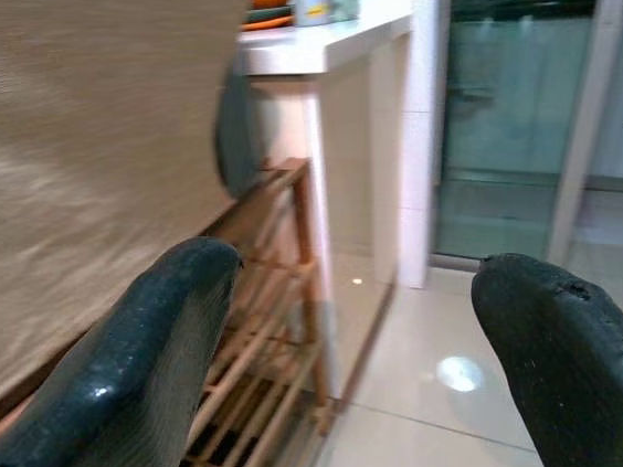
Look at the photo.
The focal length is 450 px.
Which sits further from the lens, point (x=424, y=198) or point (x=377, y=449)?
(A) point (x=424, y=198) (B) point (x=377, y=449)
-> (A)
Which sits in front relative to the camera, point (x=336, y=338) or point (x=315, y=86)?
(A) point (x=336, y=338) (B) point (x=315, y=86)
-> (B)
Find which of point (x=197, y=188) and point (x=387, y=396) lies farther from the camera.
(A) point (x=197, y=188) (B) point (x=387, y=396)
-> (B)
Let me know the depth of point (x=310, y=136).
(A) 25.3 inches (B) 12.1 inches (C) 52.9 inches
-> (A)
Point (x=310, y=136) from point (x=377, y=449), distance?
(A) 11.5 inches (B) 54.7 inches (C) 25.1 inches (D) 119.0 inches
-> (C)
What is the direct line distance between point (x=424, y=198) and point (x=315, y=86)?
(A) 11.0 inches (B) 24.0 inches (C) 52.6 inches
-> (B)
